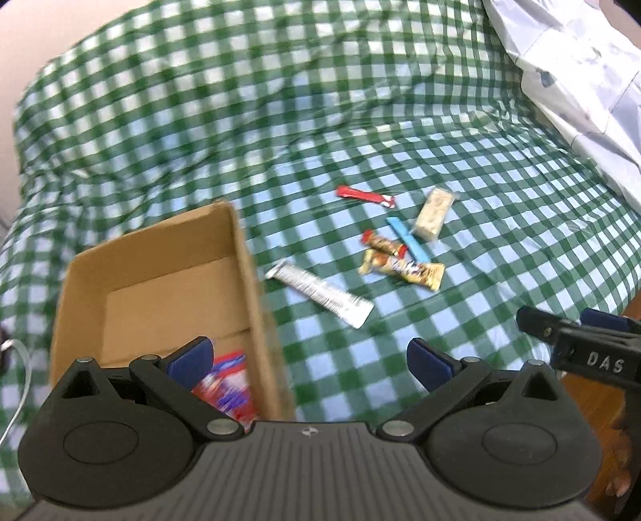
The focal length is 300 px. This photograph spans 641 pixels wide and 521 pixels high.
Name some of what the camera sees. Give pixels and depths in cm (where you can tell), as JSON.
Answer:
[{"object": "open cardboard box", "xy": [160, 256], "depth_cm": 41.0}, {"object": "white plastic bag", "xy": [580, 80]}, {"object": "blue stick", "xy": [408, 238], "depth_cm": 46.1}, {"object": "gold bar", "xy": [405, 266], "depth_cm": 41.0}, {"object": "red stick", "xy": [364, 196], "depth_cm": 51.9}, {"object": "pale cereal bar", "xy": [433, 214], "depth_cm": 45.7}]

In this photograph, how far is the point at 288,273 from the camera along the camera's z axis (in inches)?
17.57

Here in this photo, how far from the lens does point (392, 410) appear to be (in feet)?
1.045

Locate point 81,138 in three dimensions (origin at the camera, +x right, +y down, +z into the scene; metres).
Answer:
(-0.491, -0.276, 0.448)

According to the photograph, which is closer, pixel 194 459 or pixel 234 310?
pixel 194 459

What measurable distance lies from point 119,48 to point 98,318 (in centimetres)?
52.2

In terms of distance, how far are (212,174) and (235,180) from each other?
0.190 ft

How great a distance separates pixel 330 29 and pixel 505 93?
0.571 m

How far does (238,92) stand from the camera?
51.6 centimetres

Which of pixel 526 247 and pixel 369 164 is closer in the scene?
pixel 526 247

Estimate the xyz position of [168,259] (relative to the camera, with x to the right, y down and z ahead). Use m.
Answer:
(-0.219, -0.012, 0.420)

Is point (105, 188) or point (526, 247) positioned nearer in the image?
point (526, 247)

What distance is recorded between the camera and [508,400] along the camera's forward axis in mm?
61

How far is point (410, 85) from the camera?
1.908 feet

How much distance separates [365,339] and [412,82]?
1.939 ft

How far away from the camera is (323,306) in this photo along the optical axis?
41.5cm

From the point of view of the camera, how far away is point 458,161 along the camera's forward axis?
22.04 inches

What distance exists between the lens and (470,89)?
0.622 meters
